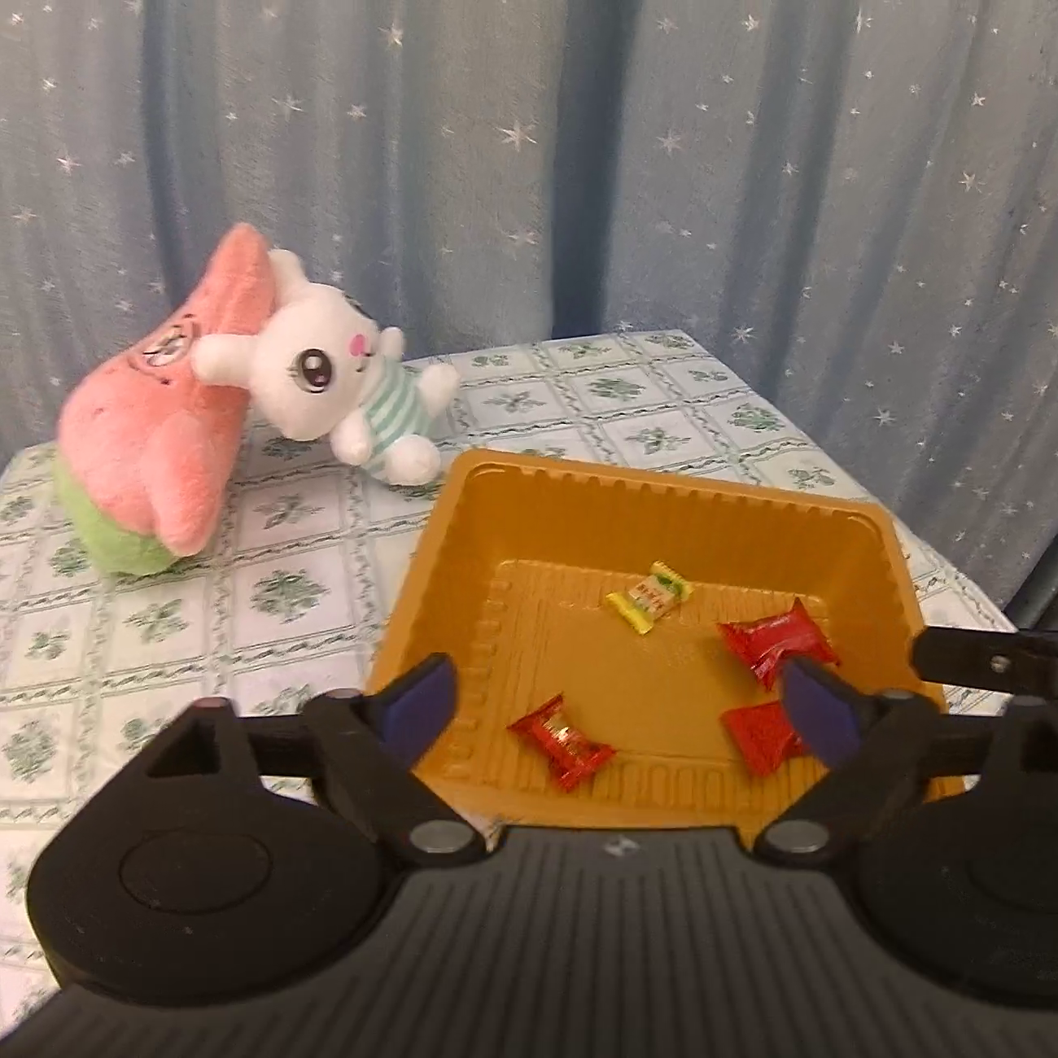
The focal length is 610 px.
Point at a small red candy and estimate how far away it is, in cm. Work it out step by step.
Position in the image: (561, 741)
Edge pixels: (535, 710), (593, 774)
Size in pixels = sqrt((593 - 535)^2 + (774 - 710)^2) = 86 px
True size: about 4.3 cm
Depth = focal length * true size / size in pixels = 610 * 4.3 / 86 = 30.5 cm
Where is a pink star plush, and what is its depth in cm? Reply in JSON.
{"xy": [164, 430], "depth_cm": 28.8}
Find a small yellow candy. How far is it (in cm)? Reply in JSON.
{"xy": [649, 596], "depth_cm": 36.4}
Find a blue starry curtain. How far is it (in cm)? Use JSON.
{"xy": [718, 163], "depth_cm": 58.9}
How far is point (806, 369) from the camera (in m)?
0.814
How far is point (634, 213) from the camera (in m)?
0.631
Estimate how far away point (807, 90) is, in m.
0.569
